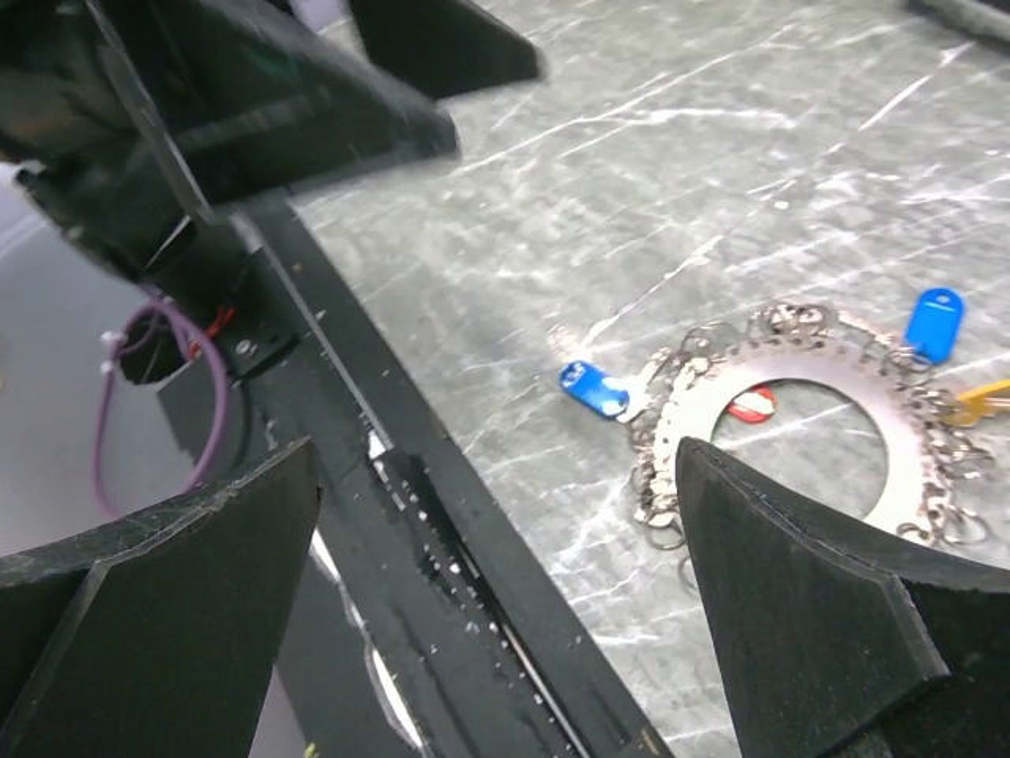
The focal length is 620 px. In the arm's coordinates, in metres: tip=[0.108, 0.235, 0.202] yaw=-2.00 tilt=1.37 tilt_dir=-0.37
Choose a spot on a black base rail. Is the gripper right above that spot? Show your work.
Black base rail: pixel (458, 553)
Spot straight below the gripper: (627, 587)
Error right in the picture ≈ -0.093 m
Error up in the picture ≈ 0.023 m
Picture right, in the arm's axes = (cos(yaw), sin(yaw)) = (cos(-2.00), sin(-2.00)) = (-0.416, -0.909)
Picture up, in the arm's axes = (-sin(yaw), cos(yaw)) = (0.909, -0.416)
Move = error right × picture right + error up × picture up = -0.093 × (-0.416, -0.909) + 0.023 × (0.909, -0.416) = (0.060, 0.075) m
New position = tip + move = (0.108, 0.235) + (0.060, 0.075) = (0.168, 0.310) m
Distance to move = √(0.060² + 0.075²) = 0.096 m
Lined up (within 0.02 m)? 0.096 ≥ 0.02, so no
